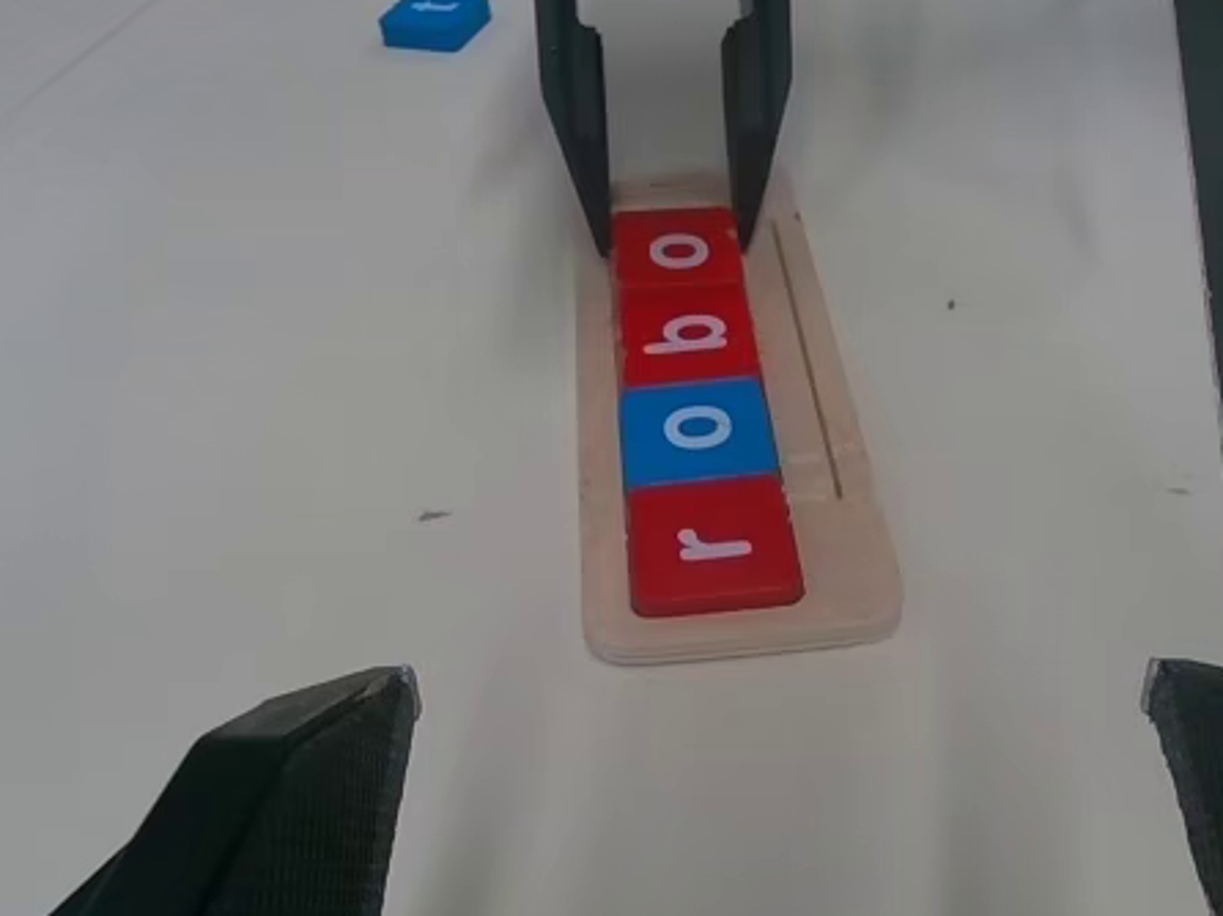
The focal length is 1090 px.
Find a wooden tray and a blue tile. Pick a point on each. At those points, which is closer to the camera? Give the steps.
Wooden tray: at (845, 459), depth ≈ 22.9 cm
Blue tile: at (431, 15), depth ≈ 37.2 cm
Comparison: 22.9 < 37.2
Answer: wooden tray
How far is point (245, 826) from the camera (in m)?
0.07
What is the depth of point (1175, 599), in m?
0.20
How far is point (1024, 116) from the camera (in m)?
0.32
